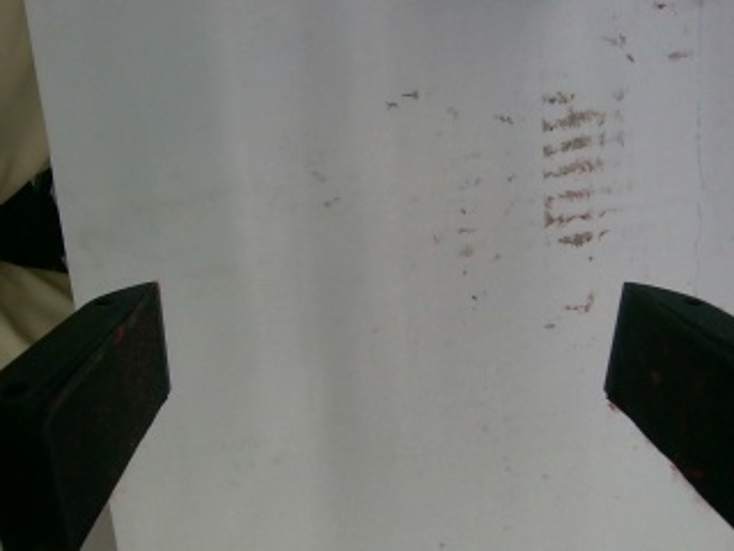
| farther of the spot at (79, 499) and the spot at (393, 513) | the spot at (393, 513) |
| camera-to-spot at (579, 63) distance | 24.2 cm |
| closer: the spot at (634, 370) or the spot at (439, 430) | the spot at (634, 370) |
